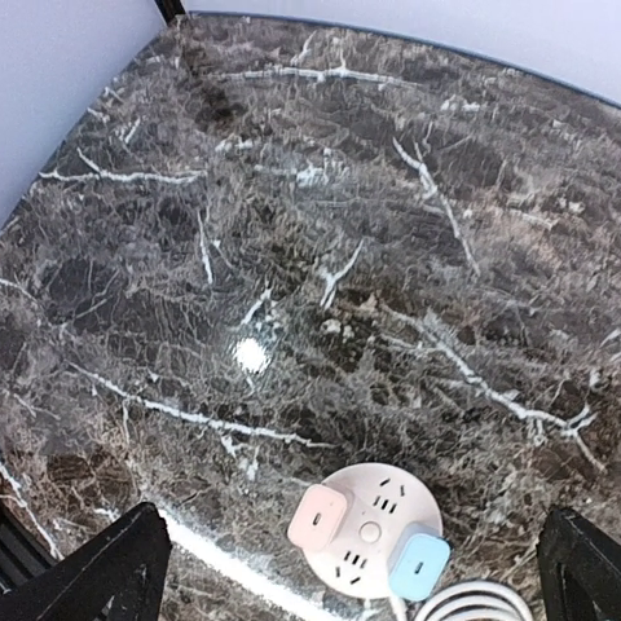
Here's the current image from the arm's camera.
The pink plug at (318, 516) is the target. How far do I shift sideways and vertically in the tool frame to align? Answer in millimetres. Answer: left 22 millimetres, then down 134 millimetres
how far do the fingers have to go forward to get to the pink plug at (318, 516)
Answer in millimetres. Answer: 111 millimetres
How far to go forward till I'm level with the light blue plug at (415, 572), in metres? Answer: 0.08 metres
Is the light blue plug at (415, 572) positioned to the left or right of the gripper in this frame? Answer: right
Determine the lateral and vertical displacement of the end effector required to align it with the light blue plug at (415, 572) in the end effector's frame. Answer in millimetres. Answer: right 36 millimetres, then down 155 millimetres
